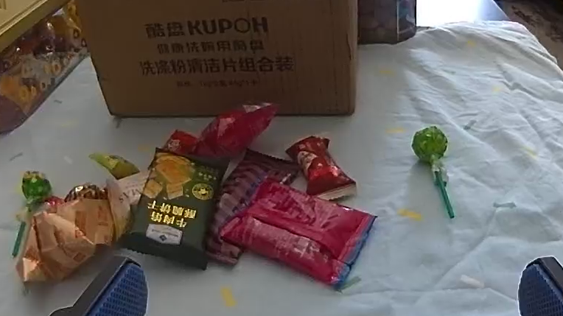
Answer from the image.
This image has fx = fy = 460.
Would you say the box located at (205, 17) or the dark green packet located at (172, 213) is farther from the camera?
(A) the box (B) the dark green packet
A

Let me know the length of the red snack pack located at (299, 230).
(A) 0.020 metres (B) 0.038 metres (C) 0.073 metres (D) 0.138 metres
C

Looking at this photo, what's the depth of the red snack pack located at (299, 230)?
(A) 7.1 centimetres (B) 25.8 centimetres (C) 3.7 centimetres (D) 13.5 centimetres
B

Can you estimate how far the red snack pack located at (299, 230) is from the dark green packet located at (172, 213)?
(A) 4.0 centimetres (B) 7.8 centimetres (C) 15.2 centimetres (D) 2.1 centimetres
B

